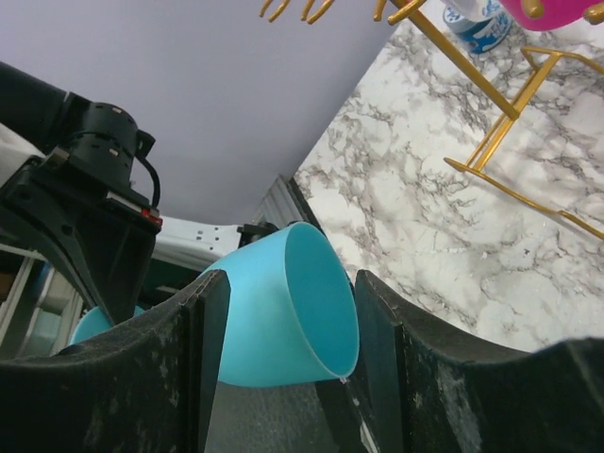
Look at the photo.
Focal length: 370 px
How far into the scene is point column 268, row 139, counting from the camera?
That's 84.0 centimeters.
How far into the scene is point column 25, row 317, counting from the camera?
That's 224.2 centimeters.
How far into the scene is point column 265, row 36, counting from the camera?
That's 71.3 centimeters.
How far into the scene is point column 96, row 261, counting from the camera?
That's 26.3 centimeters.
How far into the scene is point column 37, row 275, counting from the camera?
That's 239.0 centimeters.
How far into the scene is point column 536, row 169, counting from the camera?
That's 41.9 centimeters.
